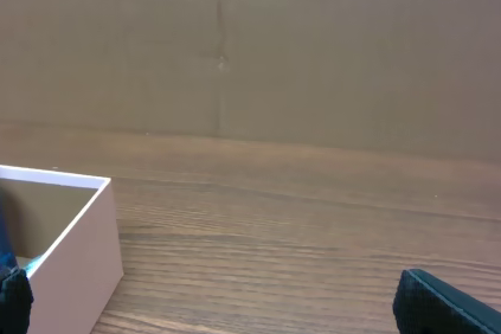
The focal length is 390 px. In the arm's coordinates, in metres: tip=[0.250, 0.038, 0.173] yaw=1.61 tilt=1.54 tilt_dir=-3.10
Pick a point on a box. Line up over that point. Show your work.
Box: at (59, 210)
Where the gripper would land: below the image
Error right in the image ≈ -0.132 m
Error up in the image ≈ 0.209 m
Image right, in the arm's axes = (cos(yaw), sin(yaw)) = (cos(1.61), sin(1.61)) = (-0.039, 0.999)
Image up, in the arm's axes = (-sin(yaw), cos(yaw)) = (-0.999, -0.039)
Move = error right * image right + error up * image up = -0.132 * (-0.039, 0.999) + 0.209 * (-0.999, -0.039) = (-0.204, -0.140) m
Target = tip + move = (0.250, 0.038) + (-0.204, -0.140) = (0.046, -0.102) m
Length of the move = sqrt((-0.204)^2 + (-0.140)^2) = 0.247 m
Lined up to begin with (within 0.02 m)? 0.247 >= 0.02, so no
